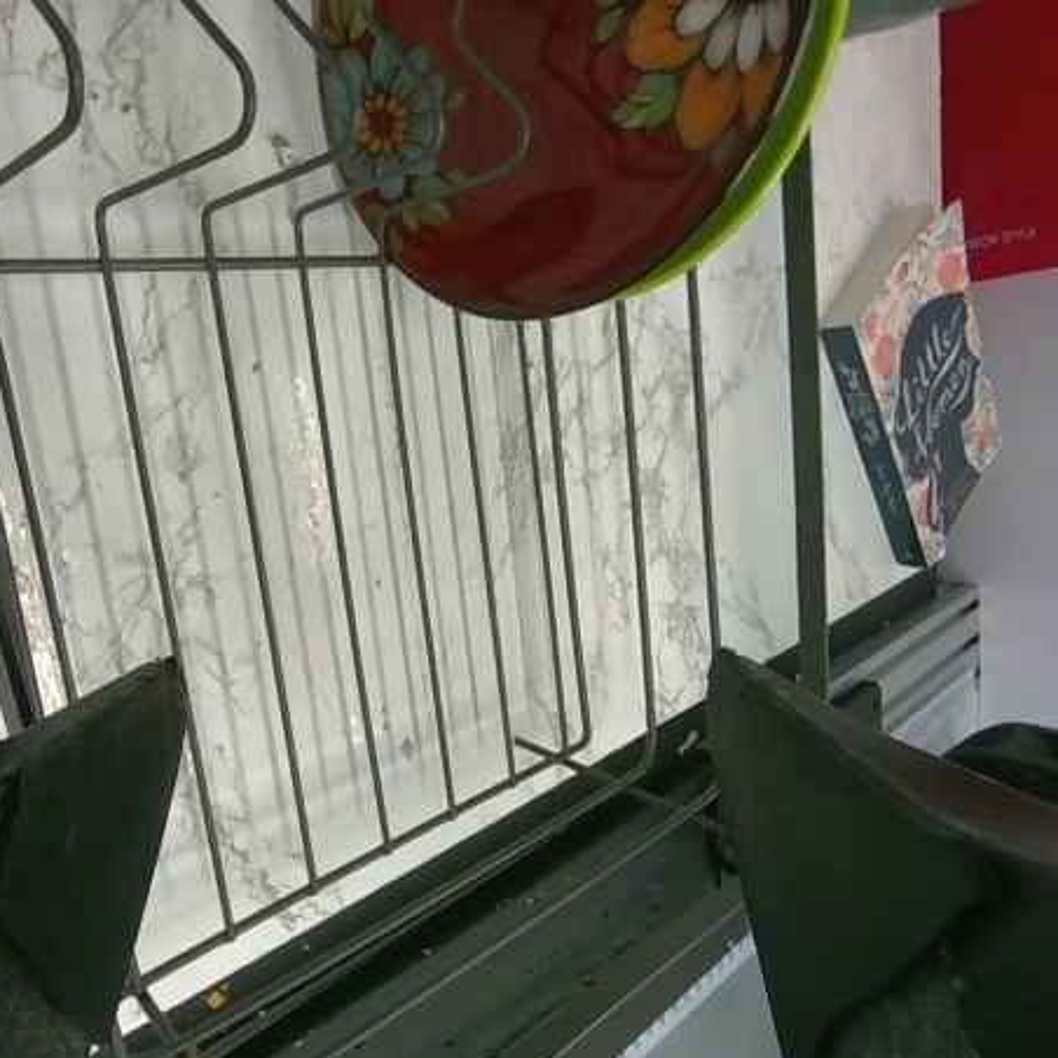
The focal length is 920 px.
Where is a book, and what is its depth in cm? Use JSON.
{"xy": [900, 338], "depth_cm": 54.7}
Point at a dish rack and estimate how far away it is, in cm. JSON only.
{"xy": [328, 509], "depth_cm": 30.9}
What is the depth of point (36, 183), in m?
0.239
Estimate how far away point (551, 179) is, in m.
0.252
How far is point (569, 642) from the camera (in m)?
0.400
